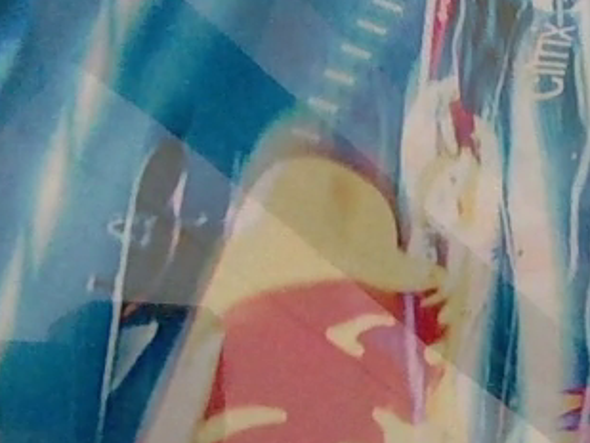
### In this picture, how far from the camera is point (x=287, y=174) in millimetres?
116 mm

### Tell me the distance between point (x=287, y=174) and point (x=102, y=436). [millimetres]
46 mm

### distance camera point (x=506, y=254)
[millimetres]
124 mm

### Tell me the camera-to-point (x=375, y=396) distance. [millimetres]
113 mm

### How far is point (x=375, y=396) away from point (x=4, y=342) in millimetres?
53 mm

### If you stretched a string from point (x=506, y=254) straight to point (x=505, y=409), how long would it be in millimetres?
26 mm

